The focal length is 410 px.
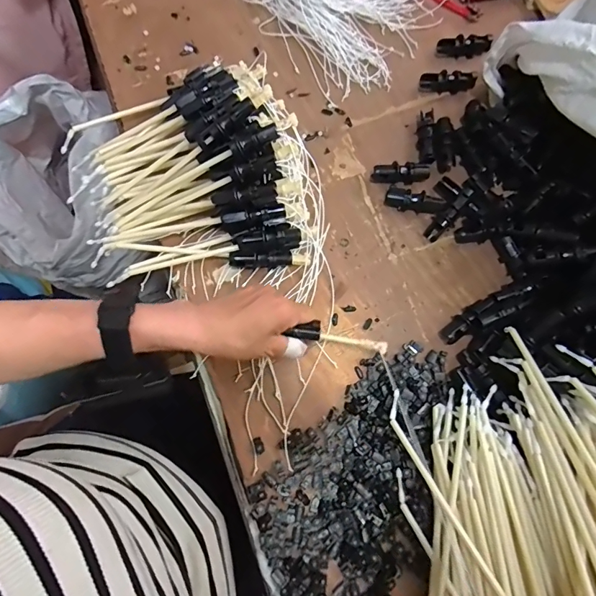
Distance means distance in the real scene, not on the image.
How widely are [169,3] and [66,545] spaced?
1.979 feet

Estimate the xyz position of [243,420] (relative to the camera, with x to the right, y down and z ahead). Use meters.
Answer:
(-0.054, 0.121, 0.404)

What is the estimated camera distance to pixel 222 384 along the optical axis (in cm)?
41.1

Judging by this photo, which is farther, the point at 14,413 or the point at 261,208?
the point at 14,413

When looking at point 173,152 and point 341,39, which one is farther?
point 341,39

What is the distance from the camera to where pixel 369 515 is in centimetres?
38.1

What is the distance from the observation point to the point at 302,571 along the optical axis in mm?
367

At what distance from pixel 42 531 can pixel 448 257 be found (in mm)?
437

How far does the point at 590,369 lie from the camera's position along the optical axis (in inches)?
14.41

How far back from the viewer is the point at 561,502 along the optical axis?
1.107 feet

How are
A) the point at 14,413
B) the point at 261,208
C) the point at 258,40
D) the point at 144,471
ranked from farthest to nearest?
the point at 14,413 → the point at 258,40 → the point at 261,208 → the point at 144,471

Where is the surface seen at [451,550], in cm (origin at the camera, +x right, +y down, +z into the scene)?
(13.6, 22.4, 36.0)

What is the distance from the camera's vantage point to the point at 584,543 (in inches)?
12.43

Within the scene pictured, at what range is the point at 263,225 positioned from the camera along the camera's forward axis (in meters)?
0.433

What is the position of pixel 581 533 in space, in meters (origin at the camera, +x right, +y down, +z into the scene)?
(0.223, 0.185, 0.320)

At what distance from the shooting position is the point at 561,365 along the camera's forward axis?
0.379 meters

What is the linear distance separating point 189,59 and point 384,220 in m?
0.322

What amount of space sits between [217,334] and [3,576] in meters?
0.192

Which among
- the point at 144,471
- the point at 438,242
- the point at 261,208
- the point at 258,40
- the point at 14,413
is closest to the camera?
the point at 144,471

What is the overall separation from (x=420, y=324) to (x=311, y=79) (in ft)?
1.094

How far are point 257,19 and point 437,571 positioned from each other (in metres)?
0.655

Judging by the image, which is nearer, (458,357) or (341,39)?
(458,357)

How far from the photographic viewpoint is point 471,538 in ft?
1.171
